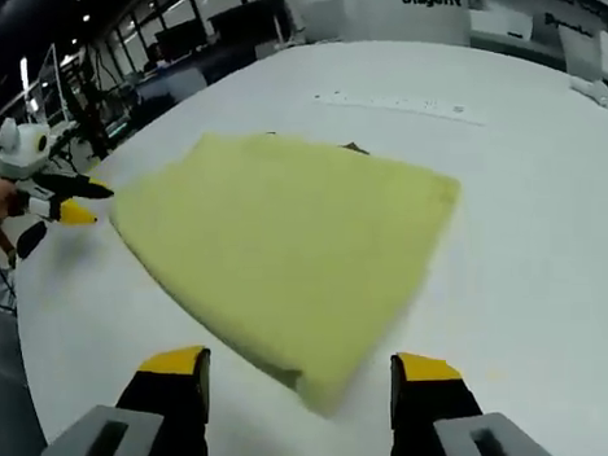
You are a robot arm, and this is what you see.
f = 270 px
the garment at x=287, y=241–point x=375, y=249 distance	6.7 centimetres.
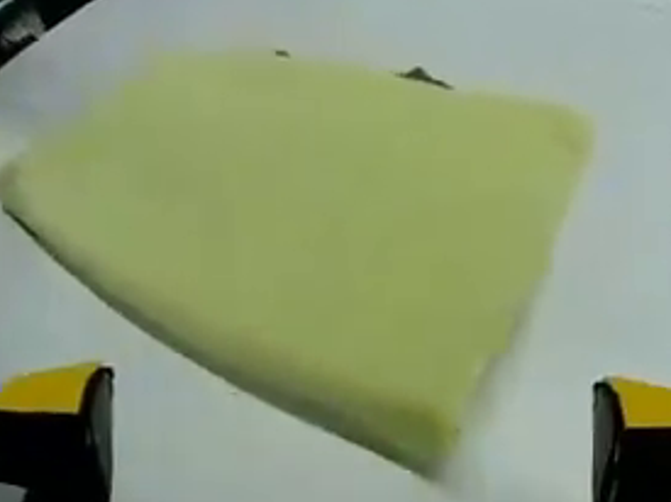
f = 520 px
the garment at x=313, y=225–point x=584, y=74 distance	20.3 centimetres.
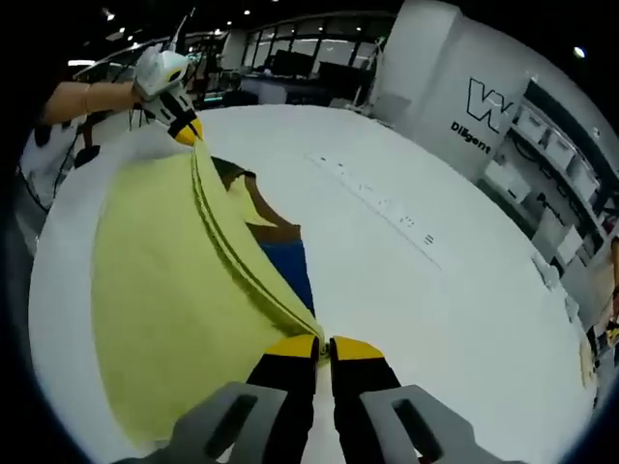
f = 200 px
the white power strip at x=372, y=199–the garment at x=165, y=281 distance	28.1 centimetres.
